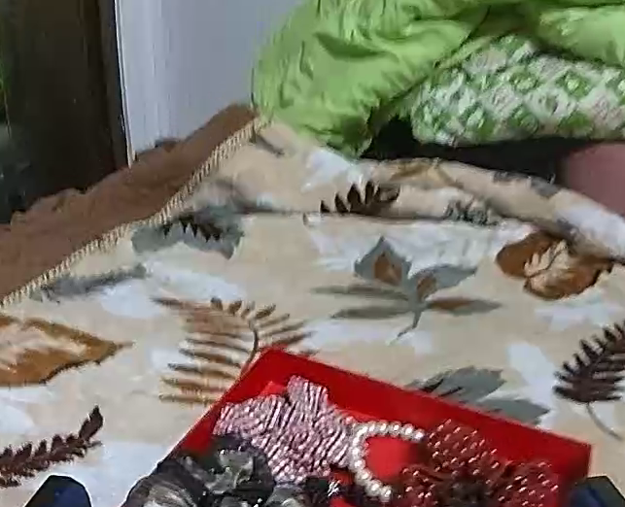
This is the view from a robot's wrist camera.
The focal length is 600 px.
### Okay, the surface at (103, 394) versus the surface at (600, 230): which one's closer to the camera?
the surface at (103, 394)

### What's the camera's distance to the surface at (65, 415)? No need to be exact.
~40 cm

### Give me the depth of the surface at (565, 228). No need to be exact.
~61 cm

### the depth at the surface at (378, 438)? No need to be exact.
~38 cm

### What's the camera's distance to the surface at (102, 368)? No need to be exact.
~44 cm

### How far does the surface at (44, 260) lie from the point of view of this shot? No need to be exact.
~59 cm

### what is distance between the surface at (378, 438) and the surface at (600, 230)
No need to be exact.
~37 cm

